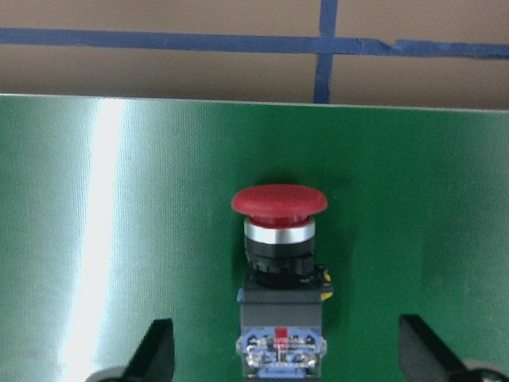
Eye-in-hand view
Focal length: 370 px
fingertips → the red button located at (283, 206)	5.2 centimetres
